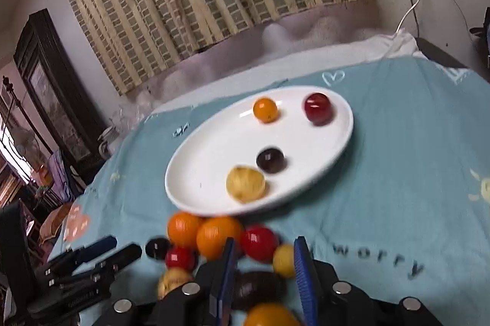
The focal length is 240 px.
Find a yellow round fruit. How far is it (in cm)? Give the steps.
Pixel: (284, 253)
Edges: (282, 244), (284, 277)
Apparent size = √((284 − 282)² + (277 − 244)²) = 33 px
True size ≈ 2.6 cm
Distance from the camera = focal length × true size ÷ apparent size = 240 × 2.6 ÷ 33 = 18.9 cm
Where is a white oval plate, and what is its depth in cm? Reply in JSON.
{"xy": [231, 139], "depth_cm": 36.5}
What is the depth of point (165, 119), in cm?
61.8
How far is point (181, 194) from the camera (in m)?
0.28
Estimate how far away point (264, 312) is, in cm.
13.4
